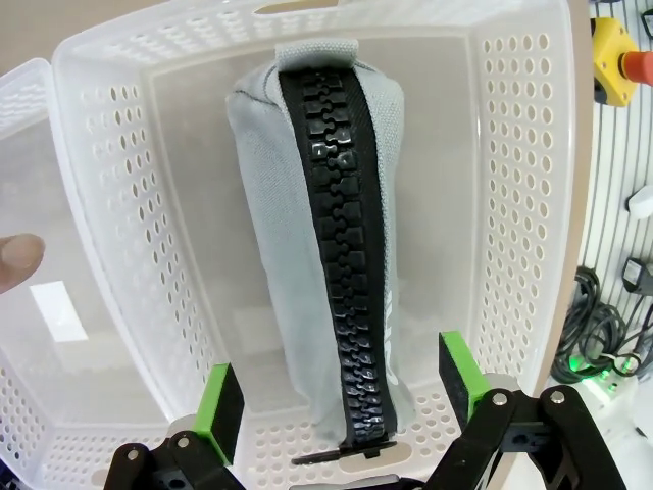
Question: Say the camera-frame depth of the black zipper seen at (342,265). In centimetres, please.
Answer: 14.4

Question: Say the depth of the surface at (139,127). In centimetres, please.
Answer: 16.7

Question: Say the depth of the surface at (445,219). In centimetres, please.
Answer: 22.5

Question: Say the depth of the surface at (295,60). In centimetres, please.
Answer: 12.4

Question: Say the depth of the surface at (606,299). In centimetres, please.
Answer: 47.0

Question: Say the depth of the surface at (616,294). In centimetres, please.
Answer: 47.0

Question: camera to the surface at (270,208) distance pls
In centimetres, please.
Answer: 16.2

